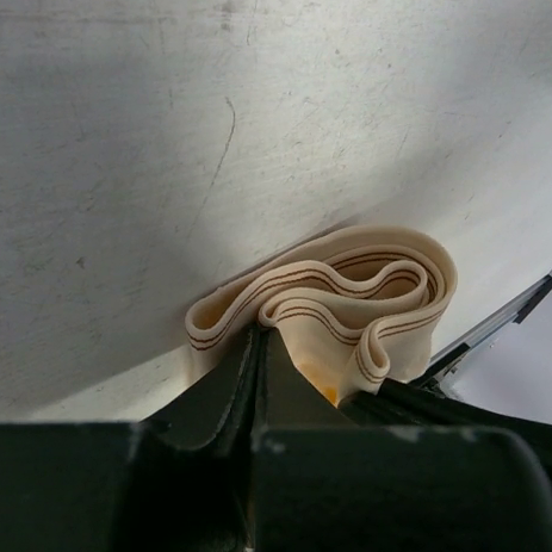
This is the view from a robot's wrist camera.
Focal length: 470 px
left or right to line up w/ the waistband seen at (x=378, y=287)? right
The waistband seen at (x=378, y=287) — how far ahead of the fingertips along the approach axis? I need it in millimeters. 12 mm
